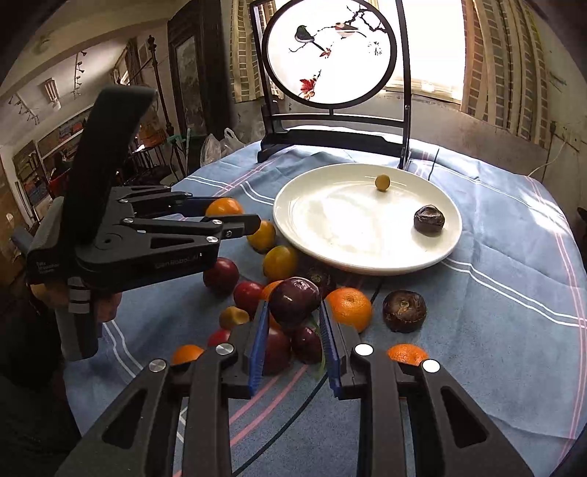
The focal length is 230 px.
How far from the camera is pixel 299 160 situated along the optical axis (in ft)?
1.599

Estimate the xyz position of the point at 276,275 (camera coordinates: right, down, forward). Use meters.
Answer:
(-0.018, 0.026, 0.225)

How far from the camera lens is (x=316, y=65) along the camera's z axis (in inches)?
14.29

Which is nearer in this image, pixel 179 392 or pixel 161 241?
pixel 179 392

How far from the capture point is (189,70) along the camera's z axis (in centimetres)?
116.0

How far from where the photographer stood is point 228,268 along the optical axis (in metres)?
0.228

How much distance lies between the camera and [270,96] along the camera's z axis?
1.557 ft

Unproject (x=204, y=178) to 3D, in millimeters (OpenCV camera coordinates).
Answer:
(-213, -166, 481)

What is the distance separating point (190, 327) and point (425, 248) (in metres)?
0.276

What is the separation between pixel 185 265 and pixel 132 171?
13.035ft

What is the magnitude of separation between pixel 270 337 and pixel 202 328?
8.9 centimetres

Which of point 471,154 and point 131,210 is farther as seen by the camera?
point 471,154

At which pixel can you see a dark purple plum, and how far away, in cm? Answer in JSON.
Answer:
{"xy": [295, 301], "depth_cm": 11.4}

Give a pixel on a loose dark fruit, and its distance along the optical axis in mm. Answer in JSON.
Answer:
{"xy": [404, 311], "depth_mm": 172}

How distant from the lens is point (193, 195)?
430 millimetres

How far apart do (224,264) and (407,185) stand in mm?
303

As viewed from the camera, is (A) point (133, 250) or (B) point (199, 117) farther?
(B) point (199, 117)

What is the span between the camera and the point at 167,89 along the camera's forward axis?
1418mm

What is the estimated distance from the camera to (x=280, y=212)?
0.942ft
